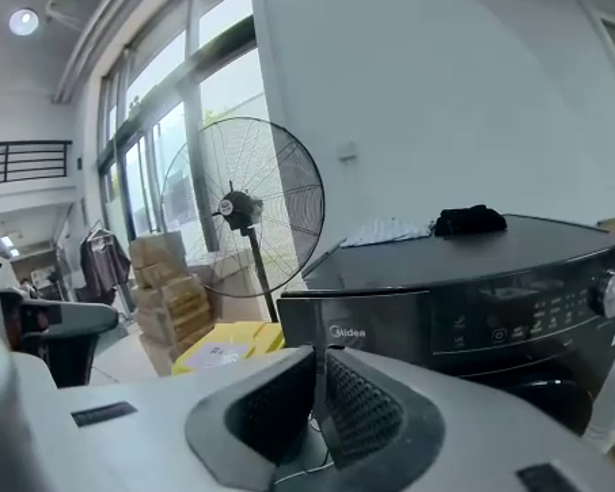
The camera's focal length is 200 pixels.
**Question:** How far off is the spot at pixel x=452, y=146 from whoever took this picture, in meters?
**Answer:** Roughly 0.740 meters.

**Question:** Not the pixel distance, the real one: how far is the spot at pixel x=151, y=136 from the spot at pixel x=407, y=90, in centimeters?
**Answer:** Roughly 265.0 centimeters.

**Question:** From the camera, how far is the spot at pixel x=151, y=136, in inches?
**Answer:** Roughly 76.4 inches.

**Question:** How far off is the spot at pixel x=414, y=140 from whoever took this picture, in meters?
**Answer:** Roughly 0.801 meters.

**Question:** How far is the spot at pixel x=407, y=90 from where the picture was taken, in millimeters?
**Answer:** Roughly 757 millimeters.

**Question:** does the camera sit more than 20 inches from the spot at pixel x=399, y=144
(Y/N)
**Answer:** Y.

